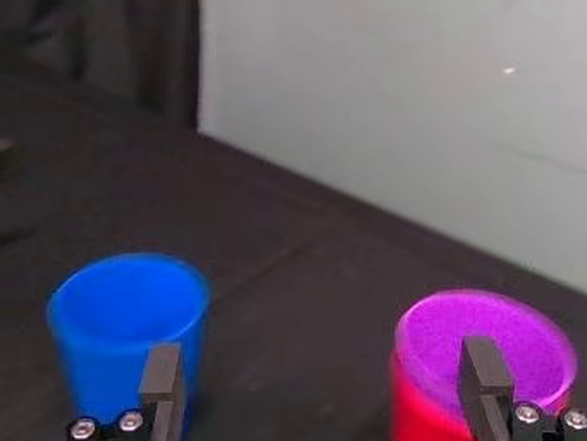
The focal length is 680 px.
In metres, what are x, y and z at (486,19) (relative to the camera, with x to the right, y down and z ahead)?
(0.210, -0.219, 0.723)

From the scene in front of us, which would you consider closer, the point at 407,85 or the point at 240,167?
the point at 240,167

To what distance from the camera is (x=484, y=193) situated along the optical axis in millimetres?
806

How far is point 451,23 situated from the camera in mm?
748

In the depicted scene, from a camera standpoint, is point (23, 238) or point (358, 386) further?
point (23, 238)

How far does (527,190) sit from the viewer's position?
770 mm

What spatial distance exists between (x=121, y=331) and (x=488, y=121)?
557 millimetres

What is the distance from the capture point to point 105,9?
90.3 centimetres

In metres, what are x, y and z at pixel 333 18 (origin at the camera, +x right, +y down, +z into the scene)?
(0.050, -0.257, 0.841)

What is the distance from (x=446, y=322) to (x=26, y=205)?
1.145 feet

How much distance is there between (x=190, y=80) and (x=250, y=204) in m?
0.499

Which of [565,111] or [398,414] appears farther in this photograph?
[565,111]

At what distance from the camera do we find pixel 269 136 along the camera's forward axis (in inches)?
38.82

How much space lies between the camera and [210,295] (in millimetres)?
432

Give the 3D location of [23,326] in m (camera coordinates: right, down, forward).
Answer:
(-0.156, 0.060, 0.393)

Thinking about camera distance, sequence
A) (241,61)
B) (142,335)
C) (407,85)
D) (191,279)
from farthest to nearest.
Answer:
(241,61), (407,85), (142,335), (191,279)

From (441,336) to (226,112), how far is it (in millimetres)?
778

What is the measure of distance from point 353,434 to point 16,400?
16.9cm

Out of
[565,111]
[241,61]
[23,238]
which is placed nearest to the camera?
[23,238]

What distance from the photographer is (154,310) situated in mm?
327

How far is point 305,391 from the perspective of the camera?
1.203ft

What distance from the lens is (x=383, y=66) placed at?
0.825m

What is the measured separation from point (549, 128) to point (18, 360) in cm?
58.1
